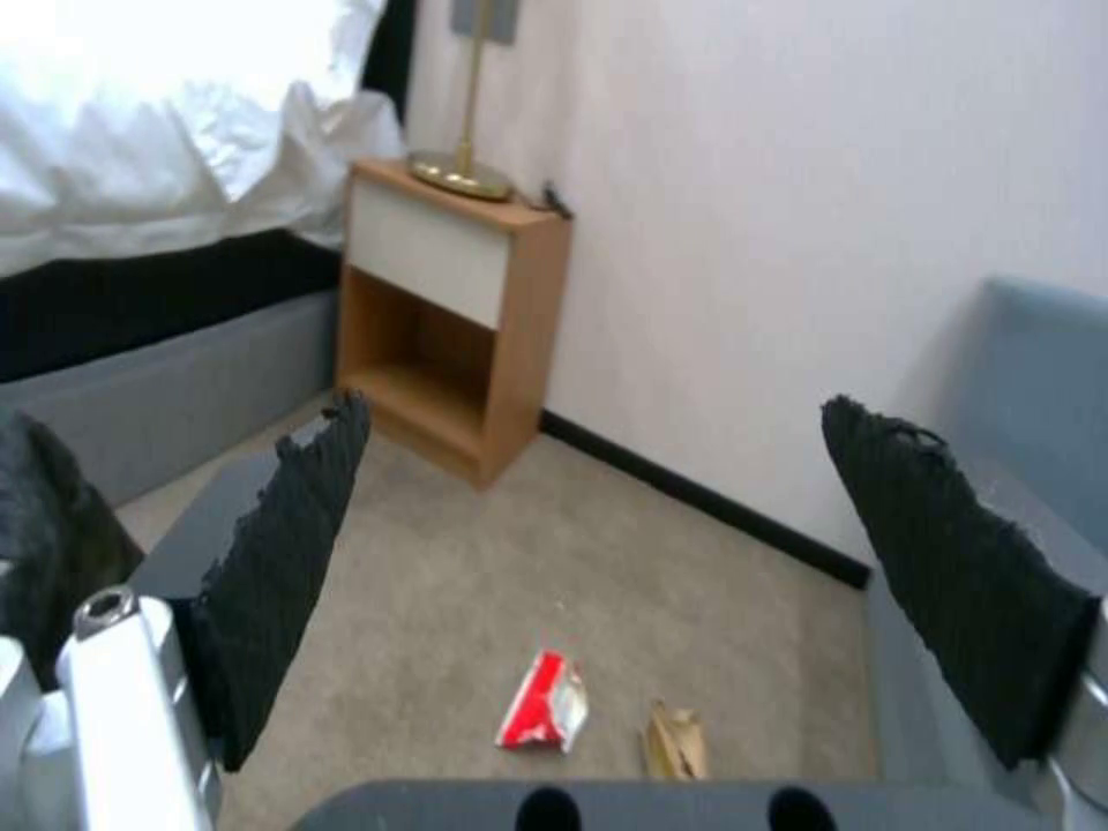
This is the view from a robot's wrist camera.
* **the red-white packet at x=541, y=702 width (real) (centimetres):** 10.4
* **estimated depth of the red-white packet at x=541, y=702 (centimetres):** 81.1
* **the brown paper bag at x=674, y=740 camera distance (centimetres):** 77.3
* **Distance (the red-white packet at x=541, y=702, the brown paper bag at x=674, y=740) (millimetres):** 190
